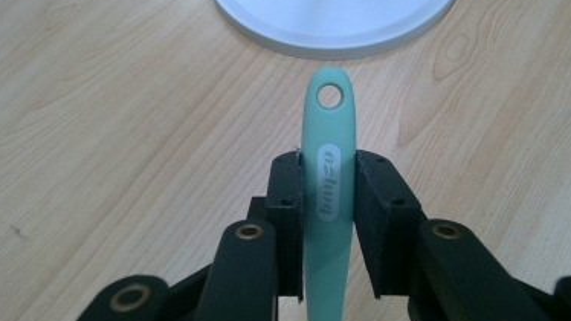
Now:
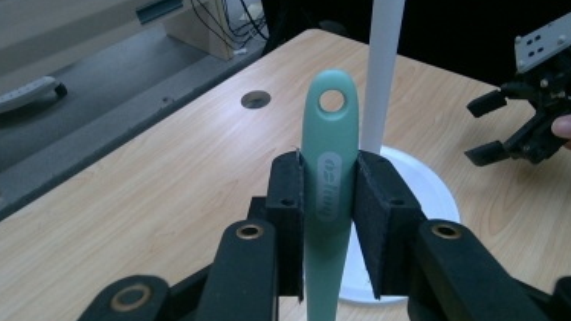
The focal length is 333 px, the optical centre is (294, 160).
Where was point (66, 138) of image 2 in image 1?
out of view
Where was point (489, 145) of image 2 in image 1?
out of view
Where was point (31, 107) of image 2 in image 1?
out of view
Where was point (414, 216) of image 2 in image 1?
on the gripper
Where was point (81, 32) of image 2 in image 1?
out of view
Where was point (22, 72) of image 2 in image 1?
out of view
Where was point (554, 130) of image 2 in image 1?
out of view
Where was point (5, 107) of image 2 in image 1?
out of view
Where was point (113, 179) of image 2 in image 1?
out of view
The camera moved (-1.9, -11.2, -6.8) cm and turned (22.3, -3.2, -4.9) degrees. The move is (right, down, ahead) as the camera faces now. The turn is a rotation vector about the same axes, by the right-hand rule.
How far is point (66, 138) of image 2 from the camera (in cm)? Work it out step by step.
In image 1: out of view, so can't triangulate
Depth by eye ≈ 147.1 cm
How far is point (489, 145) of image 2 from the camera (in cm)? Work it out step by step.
In image 1: out of view, so can't triangulate
Depth by eye ≈ 35.6 cm
